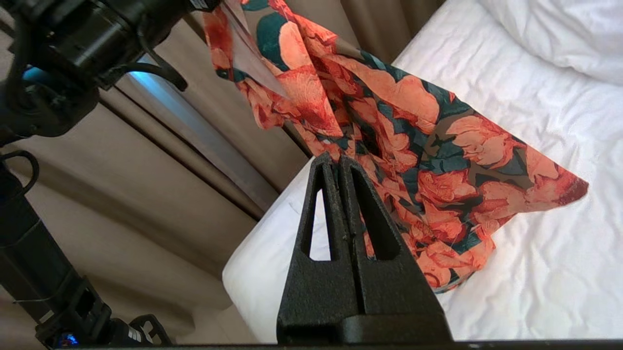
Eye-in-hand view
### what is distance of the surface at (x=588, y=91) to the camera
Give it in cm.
It's roughly 78.3 cm from the lens.

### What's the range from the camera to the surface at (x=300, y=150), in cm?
175.3 cm, roughly.

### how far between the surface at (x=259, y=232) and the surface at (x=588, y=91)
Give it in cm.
About 99.2 cm, straight-line.

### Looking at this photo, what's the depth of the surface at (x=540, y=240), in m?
Roughly 0.652 m from the viewpoint.

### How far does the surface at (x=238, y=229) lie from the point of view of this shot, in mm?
It's about 1703 mm away.

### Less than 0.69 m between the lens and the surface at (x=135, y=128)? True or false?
False

